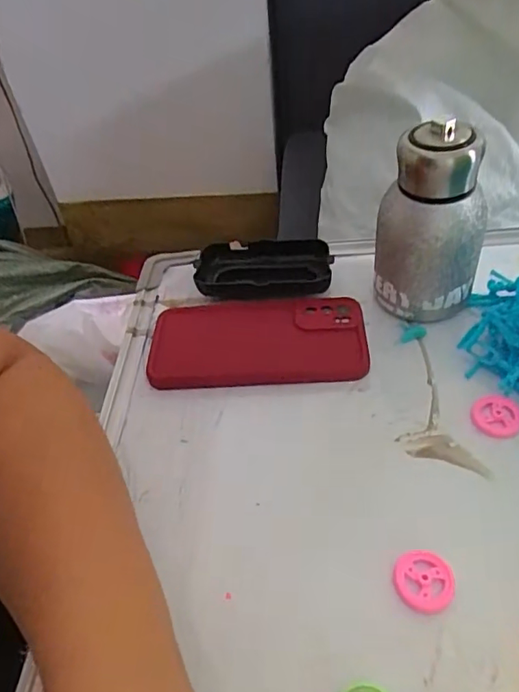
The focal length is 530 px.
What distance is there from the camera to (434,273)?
14.57 inches

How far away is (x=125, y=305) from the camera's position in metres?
0.769

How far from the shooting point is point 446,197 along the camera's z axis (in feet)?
1.120

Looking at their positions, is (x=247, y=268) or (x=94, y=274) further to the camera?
(x=94, y=274)

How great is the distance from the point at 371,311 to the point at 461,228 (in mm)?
101

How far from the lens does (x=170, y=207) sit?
1.191 m

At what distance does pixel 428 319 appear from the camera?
1.314ft

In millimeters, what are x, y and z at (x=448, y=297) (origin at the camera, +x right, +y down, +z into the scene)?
(136, -35, 382)

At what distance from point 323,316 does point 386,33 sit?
0.703m

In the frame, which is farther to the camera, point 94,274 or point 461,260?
point 94,274

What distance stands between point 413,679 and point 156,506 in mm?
170

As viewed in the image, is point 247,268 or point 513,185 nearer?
point 247,268

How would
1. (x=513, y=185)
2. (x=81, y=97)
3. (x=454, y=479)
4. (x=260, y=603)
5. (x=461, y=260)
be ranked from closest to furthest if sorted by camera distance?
1. (x=260, y=603)
2. (x=454, y=479)
3. (x=461, y=260)
4. (x=513, y=185)
5. (x=81, y=97)

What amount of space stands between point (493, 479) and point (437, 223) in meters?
0.163

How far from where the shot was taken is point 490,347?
366mm

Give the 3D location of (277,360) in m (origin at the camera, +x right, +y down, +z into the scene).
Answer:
(0.013, 0.010, 0.374)

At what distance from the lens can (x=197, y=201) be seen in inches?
46.43

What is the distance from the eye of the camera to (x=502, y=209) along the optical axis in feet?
1.995

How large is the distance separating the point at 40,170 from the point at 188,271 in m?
0.901

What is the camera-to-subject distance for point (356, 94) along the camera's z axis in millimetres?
683

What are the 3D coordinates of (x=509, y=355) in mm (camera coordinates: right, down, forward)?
(167, 6, 356)

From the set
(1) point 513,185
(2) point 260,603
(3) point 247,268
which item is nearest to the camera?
(2) point 260,603

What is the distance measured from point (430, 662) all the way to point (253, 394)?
19.3cm
